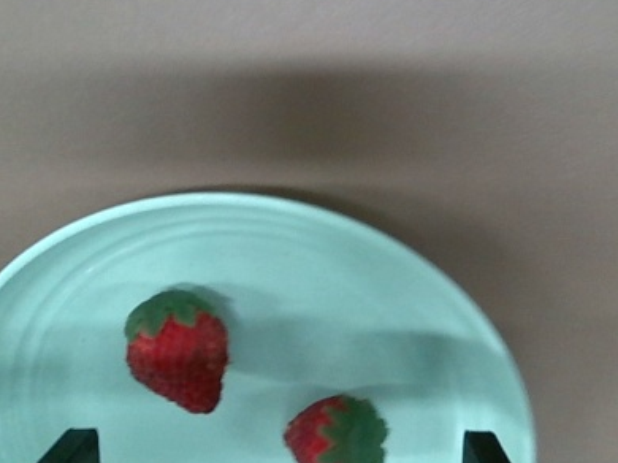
Q1. Determine the physical width of the strawberry at (178, 340). (Unit: millimetres) Format: JSON
A1. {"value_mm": 30}

Q2. how far is it the strawberry at (178, 340) to the plate at (333, 308)
(Unit: millimetres) Format: JSON
A2. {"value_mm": 53}

Q3. depth of the strawberry at (178, 340)
(Unit: millimetres) Format: JSON
A3. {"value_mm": 184}

